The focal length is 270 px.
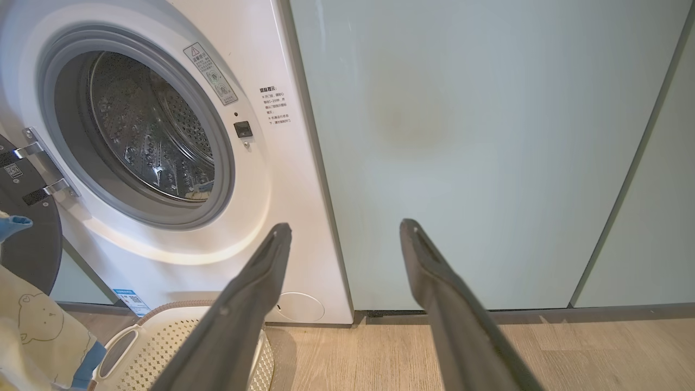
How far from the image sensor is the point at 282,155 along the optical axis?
1.244ft

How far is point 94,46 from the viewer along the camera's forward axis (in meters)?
0.341

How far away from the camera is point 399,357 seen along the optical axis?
1.790ft

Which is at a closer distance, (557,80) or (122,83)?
(557,80)

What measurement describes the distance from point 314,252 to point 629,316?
0.689 m

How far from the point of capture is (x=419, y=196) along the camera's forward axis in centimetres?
39.2

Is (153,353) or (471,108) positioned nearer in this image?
(471,108)

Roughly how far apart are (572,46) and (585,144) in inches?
4.93

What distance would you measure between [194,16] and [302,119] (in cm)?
16.8

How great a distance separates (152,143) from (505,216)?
64.0cm

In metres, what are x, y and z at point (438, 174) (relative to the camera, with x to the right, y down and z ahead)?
(0.128, -0.031, 0.369)

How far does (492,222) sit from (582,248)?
0.531 ft

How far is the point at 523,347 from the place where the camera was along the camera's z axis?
52.6 centimetres

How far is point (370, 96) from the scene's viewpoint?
0.323m

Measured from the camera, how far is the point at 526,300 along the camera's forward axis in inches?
19.31

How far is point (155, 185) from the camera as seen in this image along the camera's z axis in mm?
569

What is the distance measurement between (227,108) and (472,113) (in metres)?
0.325

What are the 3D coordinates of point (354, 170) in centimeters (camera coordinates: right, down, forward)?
(1.1, -3.7, 38.0)

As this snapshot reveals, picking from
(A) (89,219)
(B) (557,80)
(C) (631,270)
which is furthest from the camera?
(A) (89,219)

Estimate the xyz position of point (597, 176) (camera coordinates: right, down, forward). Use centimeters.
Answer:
(34.0, -2.7, 34.7)

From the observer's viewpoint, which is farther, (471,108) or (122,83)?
(122,83)

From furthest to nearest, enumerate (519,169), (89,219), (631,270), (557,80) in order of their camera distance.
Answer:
1. (89,219)
2. (631,270)
3. (519,169)
4. (557,80)

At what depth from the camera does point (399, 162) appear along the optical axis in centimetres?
36.5
